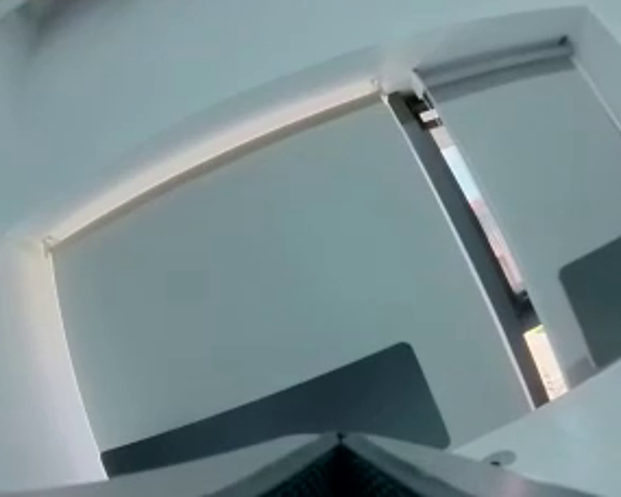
Between the spot at 428,114 and the spot at 184,347, the nearer to the camera turns out to be the spot at 184,347.
Between the spot at 310,260 and the spot at 478,79, the nearer to the camera turns out to be the spot at 310,260.
The 3D distance between the spot at 184,347 and the spot at 428,114 comes to 1.087 metres.
In this image, the depth of the spot at 521,179 is roughly 0.892 metres.
The camera sees the spot at 402,27 at a depth of 0.867 metres.
The spot at 593,51 has a depth from the camera of 0.896 metres.
The spot at 402,27 lies at a distance from the spot at 310,260 of about 0.748 metres.
